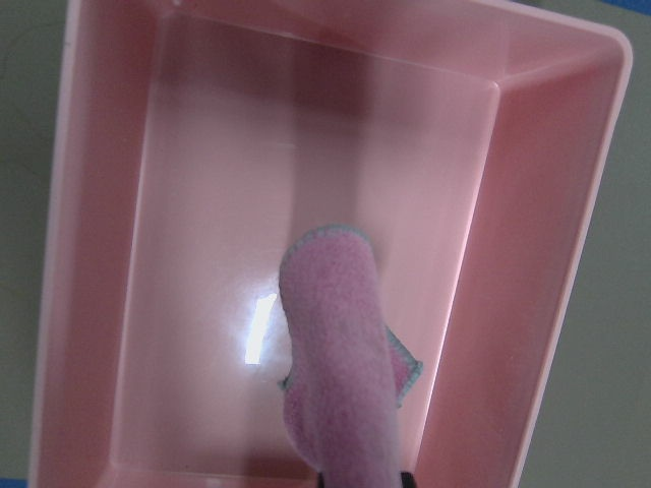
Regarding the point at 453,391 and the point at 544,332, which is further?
the point at 453,391

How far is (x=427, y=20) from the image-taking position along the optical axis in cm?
23.4

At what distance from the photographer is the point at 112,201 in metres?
0.252

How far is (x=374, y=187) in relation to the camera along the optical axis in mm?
313

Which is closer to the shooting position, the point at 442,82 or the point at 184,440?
the point at 442,82

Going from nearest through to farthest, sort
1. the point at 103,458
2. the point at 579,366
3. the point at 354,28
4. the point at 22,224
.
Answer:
the point at 354,28, the point at 22,224, the point at 103,458, the point at 579,366

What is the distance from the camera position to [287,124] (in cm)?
29.8

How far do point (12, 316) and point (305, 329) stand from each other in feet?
0.736

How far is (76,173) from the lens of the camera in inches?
8.04

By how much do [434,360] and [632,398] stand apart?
0.573 feet

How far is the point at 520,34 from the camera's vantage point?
0.231 meters

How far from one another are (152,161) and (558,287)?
0.244 metres

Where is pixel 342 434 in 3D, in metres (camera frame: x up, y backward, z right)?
(-0.066, -0.162, 0.005)

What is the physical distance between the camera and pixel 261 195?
30.4 cm

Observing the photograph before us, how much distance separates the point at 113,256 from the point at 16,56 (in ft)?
0.429

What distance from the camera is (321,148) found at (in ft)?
0.996

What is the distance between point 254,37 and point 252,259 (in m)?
0.139

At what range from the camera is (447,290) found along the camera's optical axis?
33.5 cm

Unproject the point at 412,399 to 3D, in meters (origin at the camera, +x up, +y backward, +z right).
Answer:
(-0.116, -0.349, 0.064)

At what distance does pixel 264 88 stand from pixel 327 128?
0.046 m

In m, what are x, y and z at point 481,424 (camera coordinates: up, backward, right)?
(-0.113, -0.291, 0.096)

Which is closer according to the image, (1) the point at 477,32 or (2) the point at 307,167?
(1) the point at 477,32

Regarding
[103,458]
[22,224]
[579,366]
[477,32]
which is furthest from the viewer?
[579,366]
